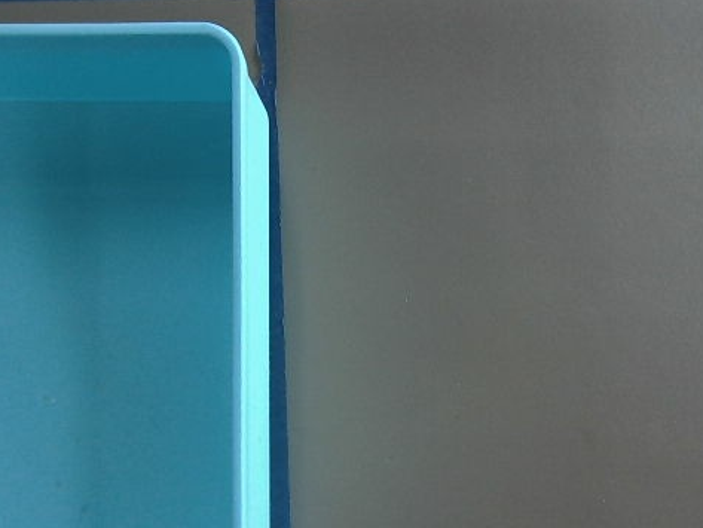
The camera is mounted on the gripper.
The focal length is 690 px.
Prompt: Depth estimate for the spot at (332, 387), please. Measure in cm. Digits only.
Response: 35.9

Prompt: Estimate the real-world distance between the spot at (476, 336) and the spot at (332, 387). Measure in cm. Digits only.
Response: 7.9

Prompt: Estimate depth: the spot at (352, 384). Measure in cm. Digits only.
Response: 35.8

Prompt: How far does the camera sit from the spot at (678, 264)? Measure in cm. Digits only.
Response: 34.5

